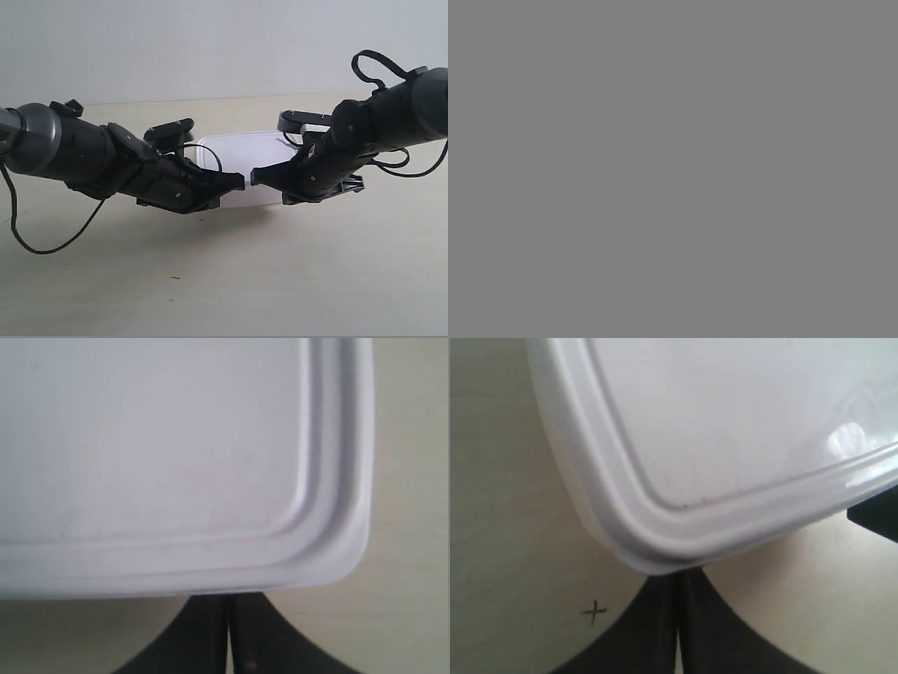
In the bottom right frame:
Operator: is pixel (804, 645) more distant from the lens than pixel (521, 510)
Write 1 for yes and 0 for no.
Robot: 1
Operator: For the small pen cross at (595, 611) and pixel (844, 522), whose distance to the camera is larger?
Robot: pixel (844, 522)
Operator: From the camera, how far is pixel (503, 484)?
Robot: approx. 14.3cm
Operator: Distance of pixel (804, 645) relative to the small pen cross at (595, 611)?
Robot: approx. 11.5cm
